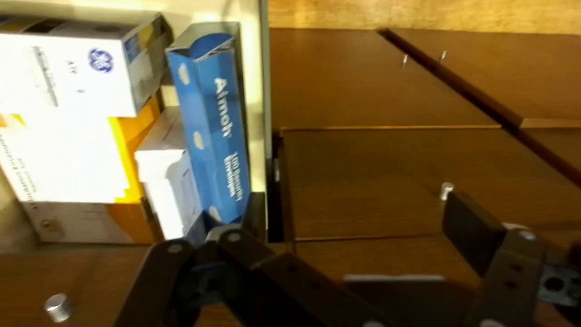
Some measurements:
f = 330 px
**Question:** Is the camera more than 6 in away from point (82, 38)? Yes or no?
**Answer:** Yes.

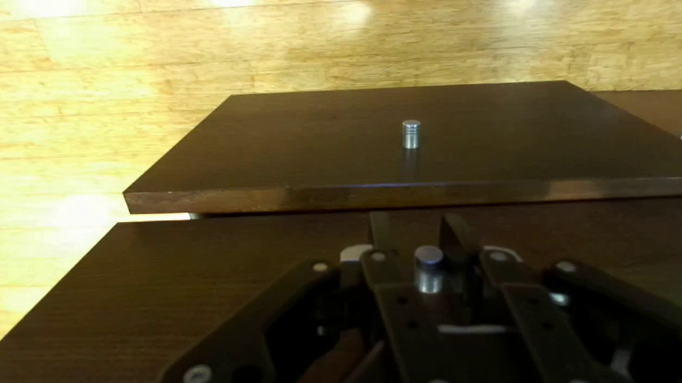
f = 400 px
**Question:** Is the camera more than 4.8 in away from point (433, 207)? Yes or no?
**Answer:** Yes.

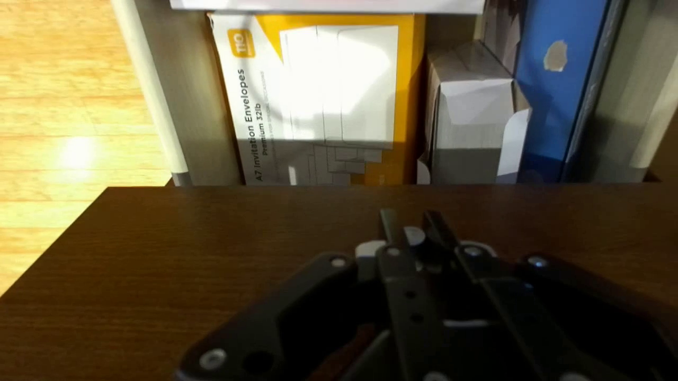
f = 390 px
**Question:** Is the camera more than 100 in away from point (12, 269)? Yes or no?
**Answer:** No.

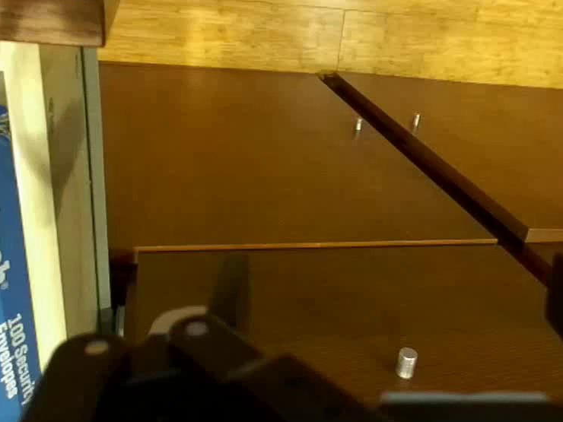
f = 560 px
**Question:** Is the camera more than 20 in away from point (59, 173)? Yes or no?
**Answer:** No.

